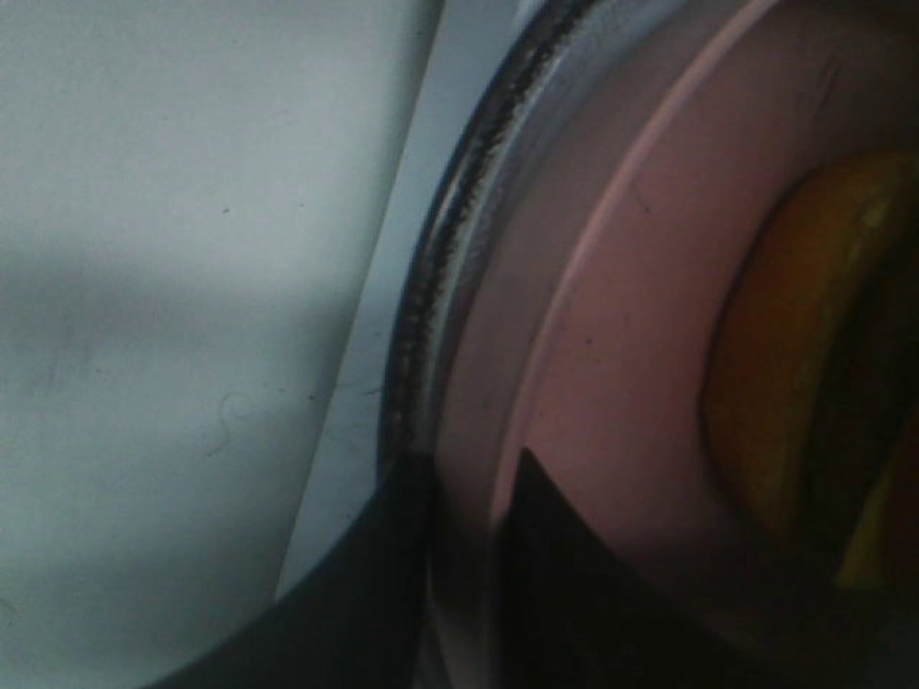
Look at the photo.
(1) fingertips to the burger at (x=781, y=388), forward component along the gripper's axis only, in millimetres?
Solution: 19 millimetres
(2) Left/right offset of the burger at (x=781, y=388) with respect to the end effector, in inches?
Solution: 2.4 inches to the right
